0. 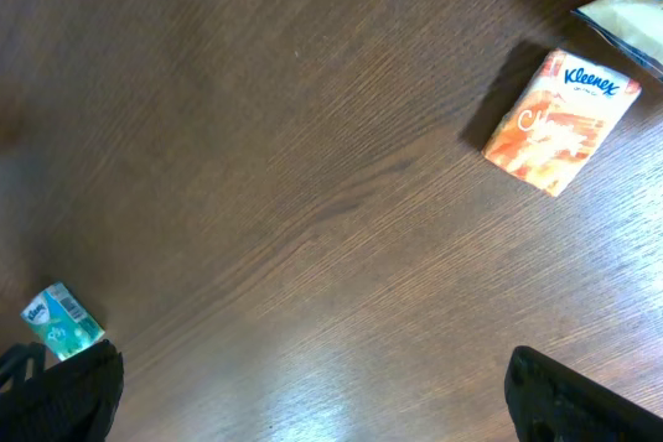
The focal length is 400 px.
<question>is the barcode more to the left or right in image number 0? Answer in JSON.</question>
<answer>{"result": "left"}</answer>
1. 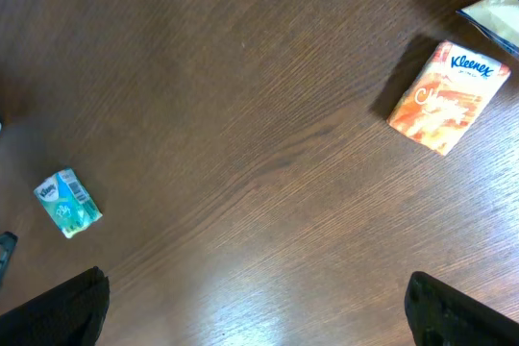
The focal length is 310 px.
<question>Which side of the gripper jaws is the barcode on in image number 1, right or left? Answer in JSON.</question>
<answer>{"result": "left"}</answer>
